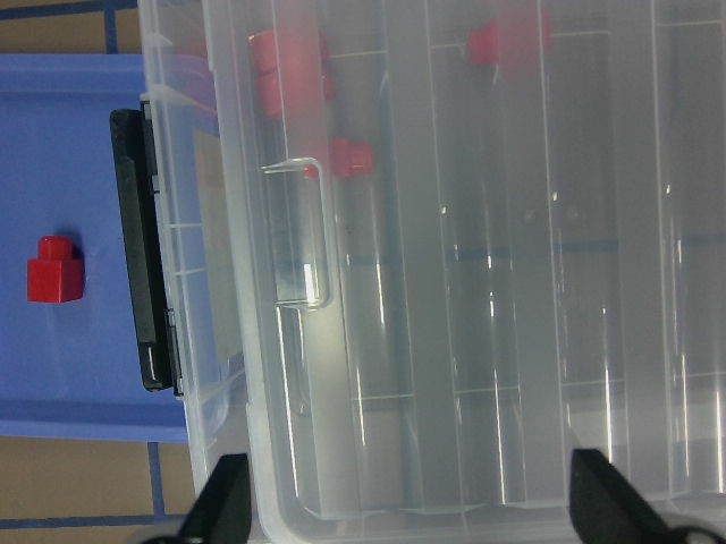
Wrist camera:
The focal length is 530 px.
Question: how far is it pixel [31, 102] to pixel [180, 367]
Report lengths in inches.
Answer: The segment joining pixel [31, 102] and pixel [180, 367] has a length of 12.5 inches.

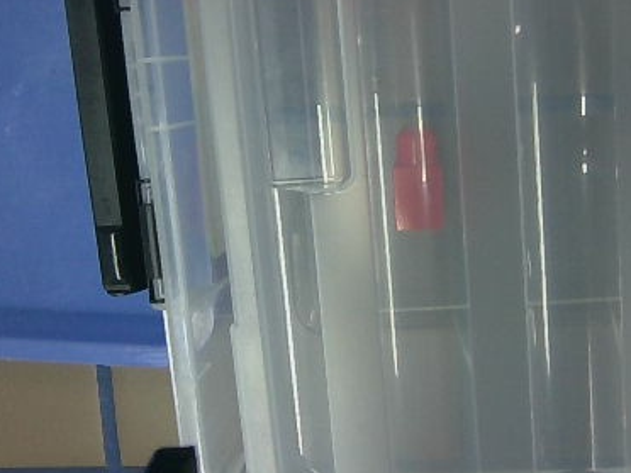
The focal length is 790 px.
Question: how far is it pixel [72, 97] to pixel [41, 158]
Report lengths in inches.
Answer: The segment joining pixel [72, 97] and pixel [41, 158] has a length of 1.7 inches.

